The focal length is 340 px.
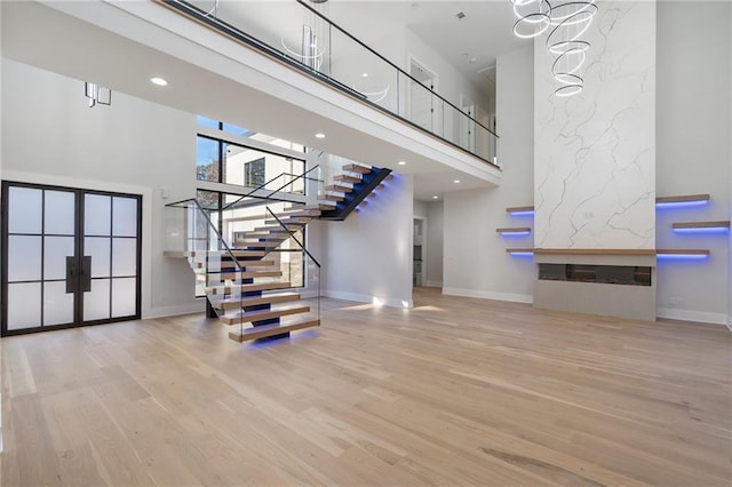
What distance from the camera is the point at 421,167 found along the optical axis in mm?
7348

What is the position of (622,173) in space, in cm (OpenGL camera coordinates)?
(525, 144, -700)

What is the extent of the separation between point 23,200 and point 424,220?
34.3ft

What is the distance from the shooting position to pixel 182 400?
310 centimetres

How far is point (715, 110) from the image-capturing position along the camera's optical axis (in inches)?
258

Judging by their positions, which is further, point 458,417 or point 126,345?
point 126,345

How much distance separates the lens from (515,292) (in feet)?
29.5

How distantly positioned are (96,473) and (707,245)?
944 centimetres

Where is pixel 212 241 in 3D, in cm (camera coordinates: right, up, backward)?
(-276, 3, -615)

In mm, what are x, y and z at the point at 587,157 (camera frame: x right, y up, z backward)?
(4787, 1868, -7406)

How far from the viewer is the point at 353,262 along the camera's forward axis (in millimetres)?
9289

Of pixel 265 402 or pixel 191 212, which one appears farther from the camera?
pixel 191 212

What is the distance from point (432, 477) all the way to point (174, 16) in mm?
4282

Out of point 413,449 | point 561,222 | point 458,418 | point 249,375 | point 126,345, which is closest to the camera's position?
point 413,449

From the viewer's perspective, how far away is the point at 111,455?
2283 millimetres

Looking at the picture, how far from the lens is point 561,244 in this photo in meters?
7.69

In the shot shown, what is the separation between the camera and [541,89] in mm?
7961

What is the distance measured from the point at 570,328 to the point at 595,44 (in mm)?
6041

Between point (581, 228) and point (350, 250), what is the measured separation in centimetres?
550

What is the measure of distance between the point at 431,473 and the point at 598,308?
687 centimetres

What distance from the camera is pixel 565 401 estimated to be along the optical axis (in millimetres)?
3094

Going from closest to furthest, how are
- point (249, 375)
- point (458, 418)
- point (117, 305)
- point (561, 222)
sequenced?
point (458, 418) < point (249, 375) < point (117, 305) < point (561, 222)

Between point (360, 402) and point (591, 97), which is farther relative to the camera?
point (591, 97)
